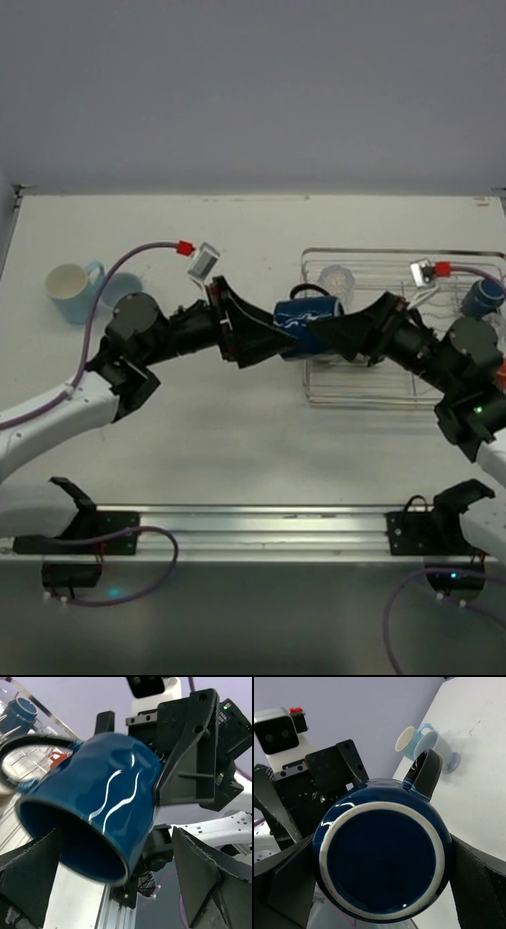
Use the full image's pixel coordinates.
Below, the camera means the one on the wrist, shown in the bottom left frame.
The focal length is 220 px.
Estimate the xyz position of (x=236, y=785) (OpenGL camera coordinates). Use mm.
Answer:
(172, 27, -344)

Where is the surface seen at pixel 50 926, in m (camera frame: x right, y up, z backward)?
(-0.125, -0.203, -0.359)

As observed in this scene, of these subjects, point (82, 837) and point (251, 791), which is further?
point (251, 791)

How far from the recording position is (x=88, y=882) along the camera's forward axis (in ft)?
1.540

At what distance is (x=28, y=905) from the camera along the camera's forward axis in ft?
0.349

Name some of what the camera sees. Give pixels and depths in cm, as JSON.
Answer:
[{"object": "navy mug", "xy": [107, 799], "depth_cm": 12.4}]

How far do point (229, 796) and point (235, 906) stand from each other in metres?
0.300

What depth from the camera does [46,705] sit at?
25.90 inches

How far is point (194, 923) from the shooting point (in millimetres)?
105

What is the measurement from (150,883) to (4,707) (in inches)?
24.12

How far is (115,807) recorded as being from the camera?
0.407 ft

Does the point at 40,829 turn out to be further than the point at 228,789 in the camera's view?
No

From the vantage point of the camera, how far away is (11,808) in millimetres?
440

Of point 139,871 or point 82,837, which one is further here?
point 139,871

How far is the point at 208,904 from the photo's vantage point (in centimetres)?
9.1

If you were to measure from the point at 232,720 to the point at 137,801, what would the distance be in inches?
7.74

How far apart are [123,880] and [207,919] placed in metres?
0.063

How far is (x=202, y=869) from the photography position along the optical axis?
0.304 feet
